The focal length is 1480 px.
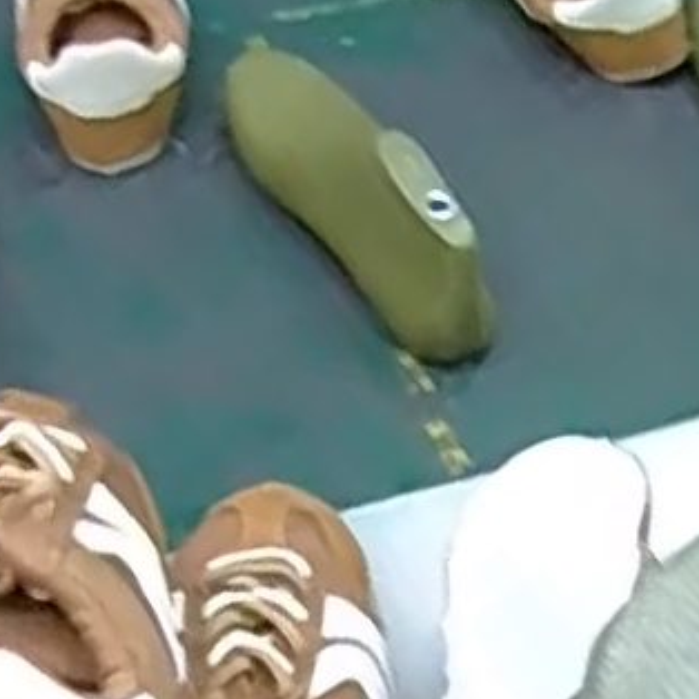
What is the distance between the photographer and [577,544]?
586mm

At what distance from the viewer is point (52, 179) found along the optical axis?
87.7cm

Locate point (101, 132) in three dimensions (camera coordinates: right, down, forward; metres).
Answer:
(-0.145, -0.127, 0.869)

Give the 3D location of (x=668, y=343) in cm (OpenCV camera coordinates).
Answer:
(17.0, -0.3, 78.1)

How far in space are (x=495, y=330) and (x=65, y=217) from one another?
26.1 cm

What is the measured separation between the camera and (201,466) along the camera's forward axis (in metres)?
0.721

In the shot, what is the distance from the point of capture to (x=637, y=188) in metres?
0.861

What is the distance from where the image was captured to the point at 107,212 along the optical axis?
2.845ft

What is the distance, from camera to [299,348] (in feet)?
2.564

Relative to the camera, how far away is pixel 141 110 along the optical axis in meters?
0.861

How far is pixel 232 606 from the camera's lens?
1.860ft

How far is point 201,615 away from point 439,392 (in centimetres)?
24.4

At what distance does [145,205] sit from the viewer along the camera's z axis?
0.869 metres

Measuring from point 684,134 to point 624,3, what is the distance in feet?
0.290

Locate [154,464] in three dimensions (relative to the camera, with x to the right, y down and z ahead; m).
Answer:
(-0.094, 0.056, 0.723)
